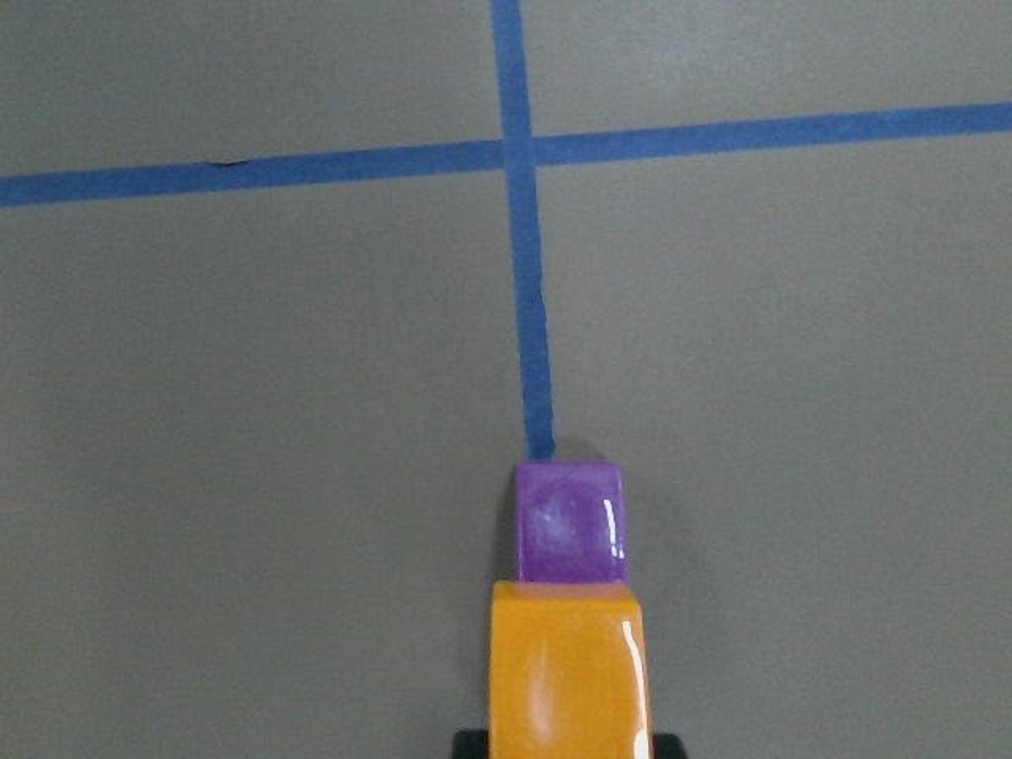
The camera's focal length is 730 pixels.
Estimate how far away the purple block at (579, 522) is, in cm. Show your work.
Actual span ≈ 3.2 cm
Edge pixels: (516, 522), (625, 522)
Span in the image = 625 - 516 = 109 px
Depth = focal length * actual span / span in the image = 730 * 3.2 / 109 = 21.4 cm
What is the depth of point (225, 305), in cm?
23.6
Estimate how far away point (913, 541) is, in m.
0.237
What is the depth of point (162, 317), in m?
0.236
